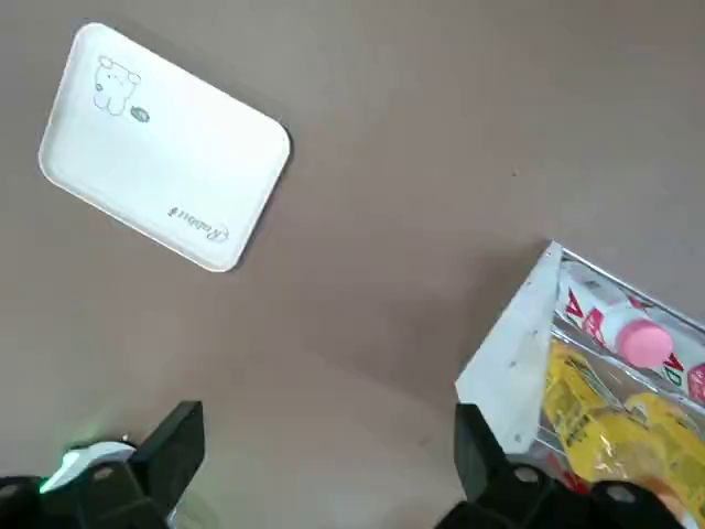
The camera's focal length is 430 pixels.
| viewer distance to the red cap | 364 mm. |
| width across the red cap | 42 mm. |
